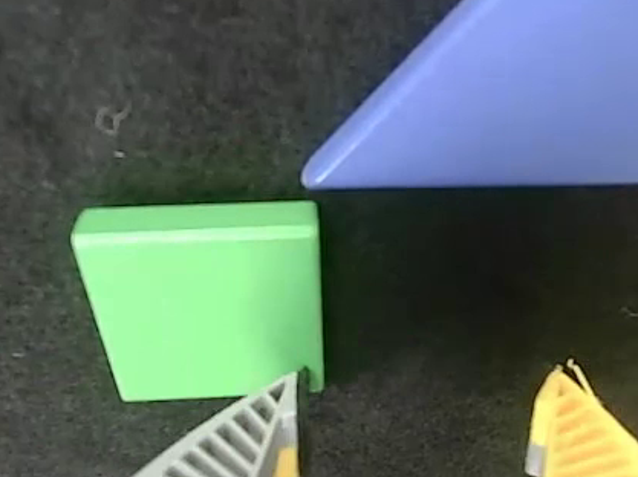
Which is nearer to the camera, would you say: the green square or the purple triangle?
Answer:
the purple triangle
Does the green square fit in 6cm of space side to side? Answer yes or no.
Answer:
yes
